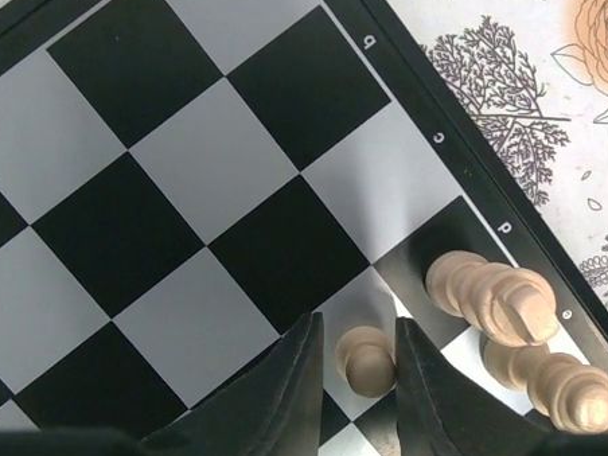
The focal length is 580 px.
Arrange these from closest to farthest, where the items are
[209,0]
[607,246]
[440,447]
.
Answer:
[440,447], [209,0], [607,246]

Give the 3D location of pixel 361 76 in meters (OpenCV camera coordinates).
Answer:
(0.016, -0.041, 0.156)

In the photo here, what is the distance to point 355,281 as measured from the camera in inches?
6.22

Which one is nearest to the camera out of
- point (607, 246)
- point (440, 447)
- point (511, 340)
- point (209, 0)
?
point (440, 447)

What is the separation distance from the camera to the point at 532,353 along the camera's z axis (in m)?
0.137

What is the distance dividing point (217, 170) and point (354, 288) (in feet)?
0.159

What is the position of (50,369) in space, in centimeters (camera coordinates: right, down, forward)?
(-6.6, 3.7, 15.8)

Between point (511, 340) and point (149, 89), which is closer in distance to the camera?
point (511, 340)

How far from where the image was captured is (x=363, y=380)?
5.47 inches

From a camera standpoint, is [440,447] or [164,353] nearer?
[440,447]

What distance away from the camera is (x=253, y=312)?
0.158 metres

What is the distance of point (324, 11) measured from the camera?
0.510 feet

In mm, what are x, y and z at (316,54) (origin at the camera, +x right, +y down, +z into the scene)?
(4, -46, 156)

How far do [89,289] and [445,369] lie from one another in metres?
0.099

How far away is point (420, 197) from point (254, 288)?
2.02 inches

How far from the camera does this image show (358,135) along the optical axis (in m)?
0.157

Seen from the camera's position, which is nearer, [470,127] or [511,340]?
[511,340]

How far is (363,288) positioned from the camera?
15.8cm

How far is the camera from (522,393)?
159mm

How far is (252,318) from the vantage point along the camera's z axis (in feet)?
0.519

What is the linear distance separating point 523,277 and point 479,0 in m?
0.100

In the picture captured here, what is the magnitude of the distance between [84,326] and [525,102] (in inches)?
5.59

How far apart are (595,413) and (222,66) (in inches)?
4.81
